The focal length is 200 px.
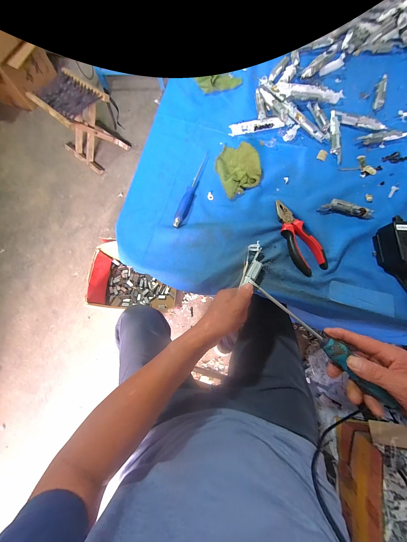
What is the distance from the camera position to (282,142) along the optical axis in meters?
0.456

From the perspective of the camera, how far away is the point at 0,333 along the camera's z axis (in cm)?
93.5

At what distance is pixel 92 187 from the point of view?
118.1 centimetres

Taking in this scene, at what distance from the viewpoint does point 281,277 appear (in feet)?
1.199

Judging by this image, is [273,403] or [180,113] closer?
[273,403]

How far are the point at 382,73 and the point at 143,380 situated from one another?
899 mm

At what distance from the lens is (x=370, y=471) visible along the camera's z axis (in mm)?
606

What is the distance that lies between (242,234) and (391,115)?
0.490 metres

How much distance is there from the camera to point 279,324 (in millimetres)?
480

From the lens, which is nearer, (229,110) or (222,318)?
(222,318)

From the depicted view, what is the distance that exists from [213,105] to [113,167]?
3.158ft

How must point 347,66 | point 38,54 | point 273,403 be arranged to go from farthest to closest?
1. point 38,54
2. point 347,66
3. point 273,403

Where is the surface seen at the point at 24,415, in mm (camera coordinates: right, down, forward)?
(-750, 606, 824)

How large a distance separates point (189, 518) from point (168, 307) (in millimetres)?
761

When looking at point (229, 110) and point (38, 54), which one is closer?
point (229, 110)

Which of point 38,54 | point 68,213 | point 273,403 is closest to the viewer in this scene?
point 273,403

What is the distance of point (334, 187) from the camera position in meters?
0.425

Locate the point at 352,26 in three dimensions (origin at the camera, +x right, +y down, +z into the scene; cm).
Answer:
(39.1, -64.0, 51.5)

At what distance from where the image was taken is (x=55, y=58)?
4.687 ft

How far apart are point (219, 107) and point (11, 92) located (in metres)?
1.637

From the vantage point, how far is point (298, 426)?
38.1 cm

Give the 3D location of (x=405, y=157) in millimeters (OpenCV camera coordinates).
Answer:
(451, -254, 439)

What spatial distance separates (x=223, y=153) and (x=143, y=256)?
293mm
